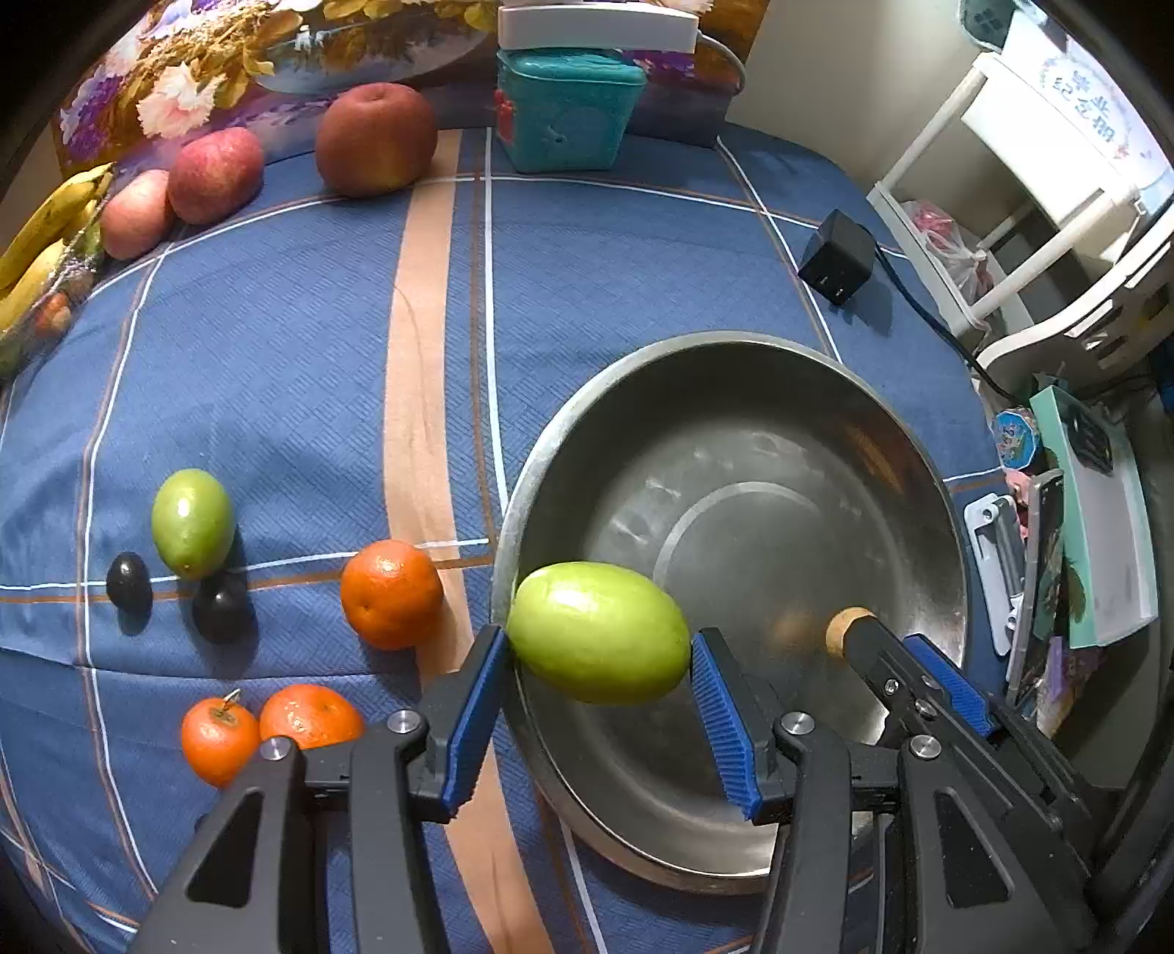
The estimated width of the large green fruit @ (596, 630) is 4.7 cm.
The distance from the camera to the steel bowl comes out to 19.6 cm.
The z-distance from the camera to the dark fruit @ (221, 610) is 12.1 cm.
